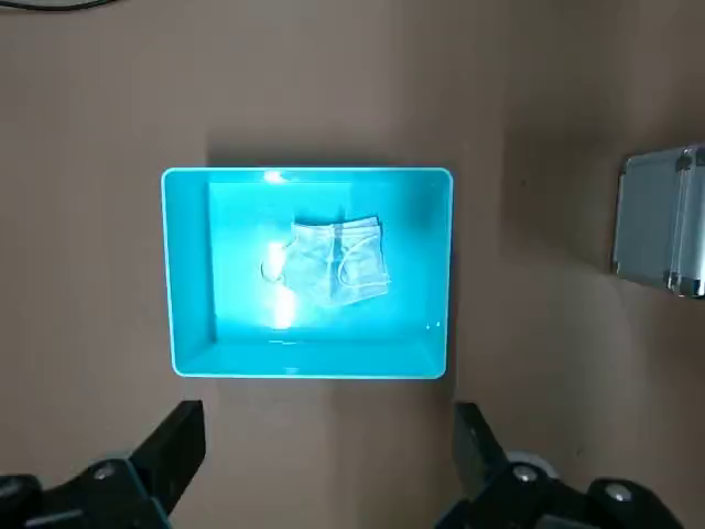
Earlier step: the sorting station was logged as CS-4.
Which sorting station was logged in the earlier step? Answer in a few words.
CS-4

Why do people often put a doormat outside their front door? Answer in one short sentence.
It lets people wipe dirt off their shoes before going in.

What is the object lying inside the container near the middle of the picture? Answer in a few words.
A face mask

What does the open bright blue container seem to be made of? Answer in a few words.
Shiny plastic

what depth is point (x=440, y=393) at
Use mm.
605

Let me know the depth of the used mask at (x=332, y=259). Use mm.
574

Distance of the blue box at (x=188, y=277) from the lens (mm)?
527

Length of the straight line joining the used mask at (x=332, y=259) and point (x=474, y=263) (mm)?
192

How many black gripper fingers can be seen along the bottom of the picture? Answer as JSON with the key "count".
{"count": 2}

